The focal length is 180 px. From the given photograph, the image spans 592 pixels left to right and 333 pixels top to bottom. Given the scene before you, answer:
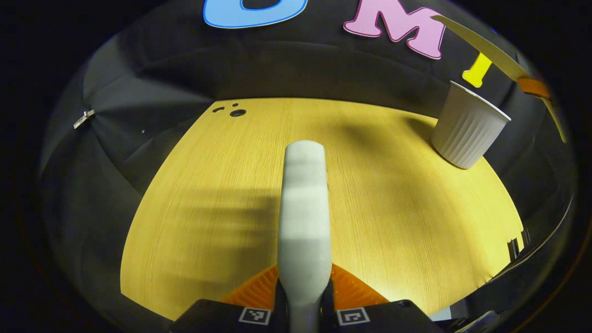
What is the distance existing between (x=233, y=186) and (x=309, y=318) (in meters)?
0.271

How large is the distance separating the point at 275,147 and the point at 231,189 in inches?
5.68

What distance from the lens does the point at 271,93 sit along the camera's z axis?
1.929 ft

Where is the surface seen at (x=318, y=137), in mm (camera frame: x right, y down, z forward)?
(52, -81, 422)

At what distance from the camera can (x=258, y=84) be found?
0.549m

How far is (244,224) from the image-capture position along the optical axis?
0.816ft

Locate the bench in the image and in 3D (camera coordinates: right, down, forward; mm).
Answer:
(212, 203), at (-144, 68, 276)

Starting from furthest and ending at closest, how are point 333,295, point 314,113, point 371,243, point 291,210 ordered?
point 314,113 > point 371,243 > point 291,210 > point 333,295

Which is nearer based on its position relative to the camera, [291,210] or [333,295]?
[333,295]

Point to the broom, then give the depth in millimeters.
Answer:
(304, 214), 112 millimeters

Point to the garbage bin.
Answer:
[467, 133]

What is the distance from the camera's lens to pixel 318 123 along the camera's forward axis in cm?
47.3

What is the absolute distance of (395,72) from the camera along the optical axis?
17.85 inches

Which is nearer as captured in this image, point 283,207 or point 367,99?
point 283,207

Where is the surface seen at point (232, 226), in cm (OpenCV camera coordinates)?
(-9.8, 10.1, 24.6)

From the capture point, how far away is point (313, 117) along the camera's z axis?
0.500 m

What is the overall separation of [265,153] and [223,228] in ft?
0.638

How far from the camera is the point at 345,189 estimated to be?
1.001 ft

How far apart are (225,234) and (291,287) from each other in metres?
0.185

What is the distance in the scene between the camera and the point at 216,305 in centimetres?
5.5
